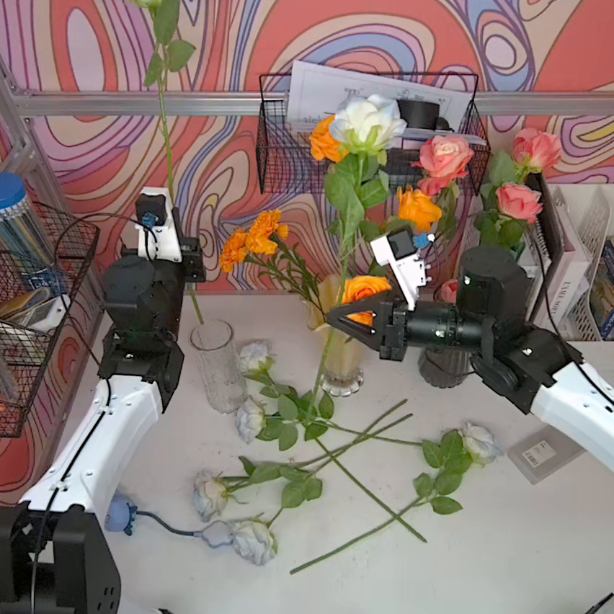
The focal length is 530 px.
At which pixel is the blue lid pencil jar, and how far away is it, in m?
(3, 202), 0.712 m
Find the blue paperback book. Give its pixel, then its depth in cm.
(612, 294), 102.5 cm
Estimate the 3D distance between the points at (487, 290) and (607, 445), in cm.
18.5
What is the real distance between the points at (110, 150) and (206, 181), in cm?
18.2
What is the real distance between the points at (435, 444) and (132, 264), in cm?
60.8
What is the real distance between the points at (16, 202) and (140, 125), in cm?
32.7
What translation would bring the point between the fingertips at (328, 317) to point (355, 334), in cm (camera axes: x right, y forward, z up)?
3.3, -1.5, -2.1
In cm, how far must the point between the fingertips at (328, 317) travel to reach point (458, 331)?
16.1
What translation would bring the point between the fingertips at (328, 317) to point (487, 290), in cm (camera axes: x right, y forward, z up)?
16.4, -11.4, 2.2
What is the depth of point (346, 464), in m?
0.955
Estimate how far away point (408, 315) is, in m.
0.612
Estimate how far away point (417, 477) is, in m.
0.934
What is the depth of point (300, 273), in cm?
88.9
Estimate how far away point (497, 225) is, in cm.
87.0
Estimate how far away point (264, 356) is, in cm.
104.6
